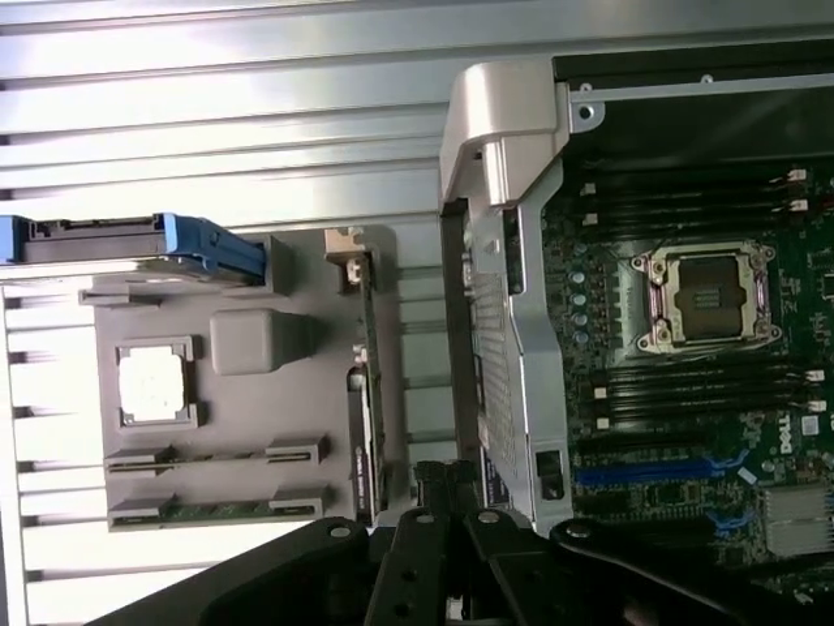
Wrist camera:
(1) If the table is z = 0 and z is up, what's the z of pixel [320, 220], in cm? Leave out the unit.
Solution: 0.0
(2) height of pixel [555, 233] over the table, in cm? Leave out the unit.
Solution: 1.6
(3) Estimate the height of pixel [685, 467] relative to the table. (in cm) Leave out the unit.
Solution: 1.7
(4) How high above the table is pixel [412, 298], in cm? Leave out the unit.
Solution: 0.0
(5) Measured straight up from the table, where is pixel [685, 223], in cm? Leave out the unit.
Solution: 1.7
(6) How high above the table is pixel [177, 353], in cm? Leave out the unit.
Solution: 2.0
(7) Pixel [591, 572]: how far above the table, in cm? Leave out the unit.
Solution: 27.7
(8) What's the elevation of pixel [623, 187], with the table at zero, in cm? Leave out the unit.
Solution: 1.8
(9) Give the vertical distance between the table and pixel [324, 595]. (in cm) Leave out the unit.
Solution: 27.7
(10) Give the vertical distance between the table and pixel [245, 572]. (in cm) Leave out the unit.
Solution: 28.5
